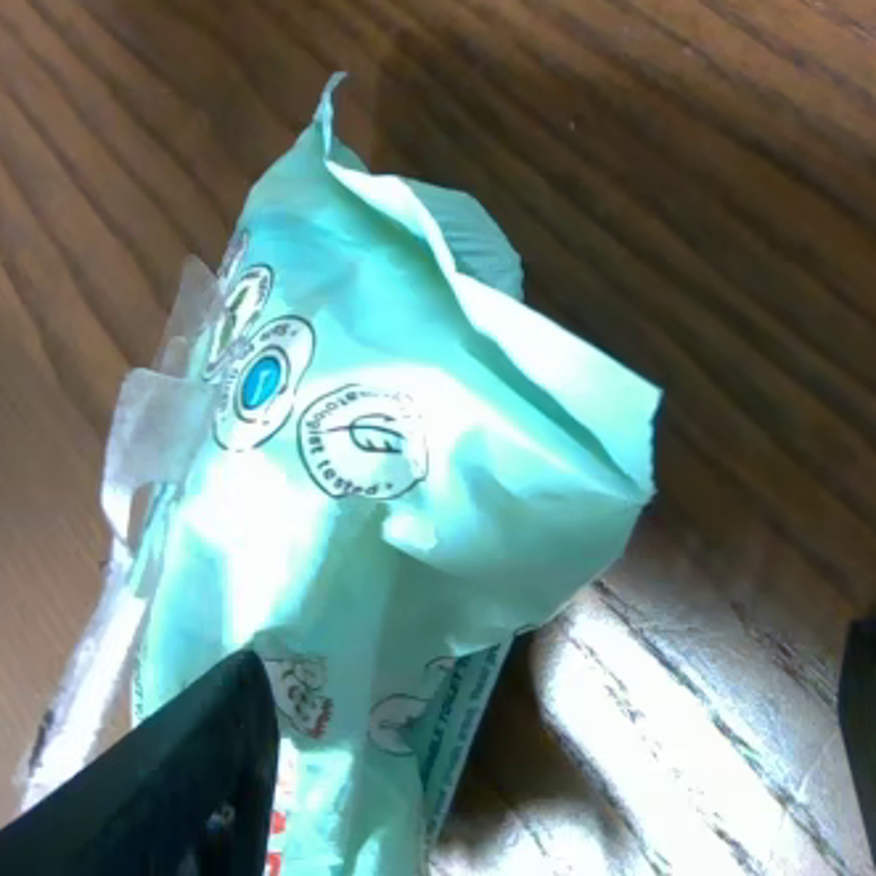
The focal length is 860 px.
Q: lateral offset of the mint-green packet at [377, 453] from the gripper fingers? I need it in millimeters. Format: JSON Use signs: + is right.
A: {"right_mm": -15}
